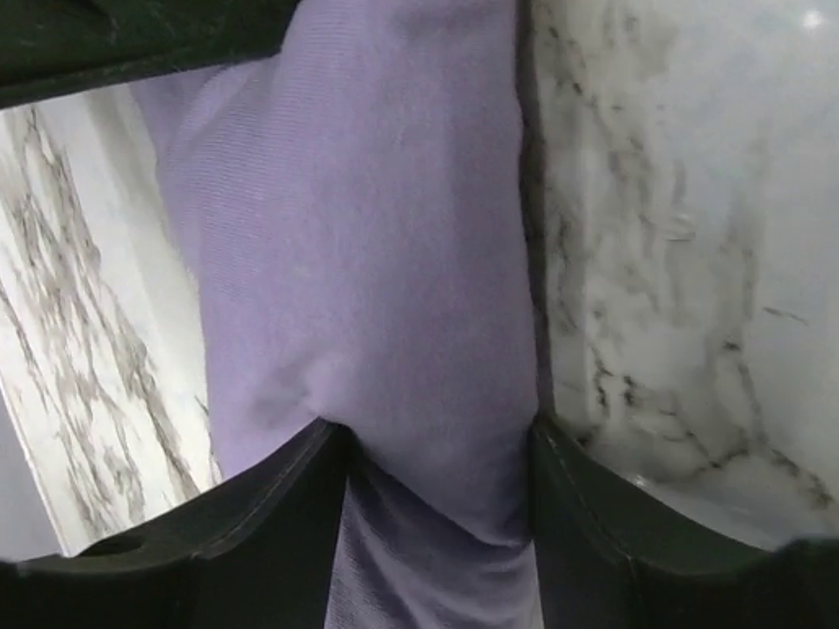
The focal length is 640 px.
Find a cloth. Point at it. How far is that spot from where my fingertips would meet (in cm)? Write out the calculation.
Where the fingertips would meet: pixel (437, 425), depth ≈ 14.9 cm
Cloth: pixel (339, 173), depth ≈ 11.3 cm
Ahead = object depth - fingertip depth = 11.3 - 14.9 = -3.6 cm
Right of the fingertips ≈ -1.6 cm
Down from the fingertips ≈ -4.9 cm
Distance = √(ahead² + right² + down²) = √((-3.6)² + (-1.6)² + (-4.9)²) = 6.3 cm
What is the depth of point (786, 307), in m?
0.110
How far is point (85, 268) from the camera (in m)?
0.292
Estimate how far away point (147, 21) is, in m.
0.113
